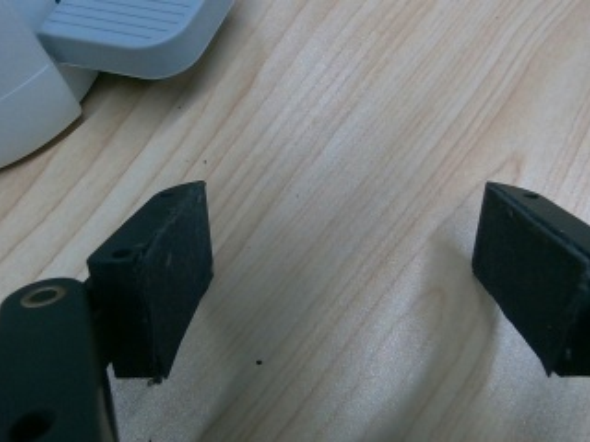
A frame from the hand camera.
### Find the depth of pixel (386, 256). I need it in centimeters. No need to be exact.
Roughly 10 cm.

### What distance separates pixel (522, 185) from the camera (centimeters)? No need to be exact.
Maybe 11 cm.

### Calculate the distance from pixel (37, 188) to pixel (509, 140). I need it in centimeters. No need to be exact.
That's roughly 14 cm.

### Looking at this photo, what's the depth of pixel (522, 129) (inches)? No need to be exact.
It's 5 in away.

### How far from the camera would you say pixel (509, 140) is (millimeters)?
Maybe 119 mm.

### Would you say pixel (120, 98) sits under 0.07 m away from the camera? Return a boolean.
false

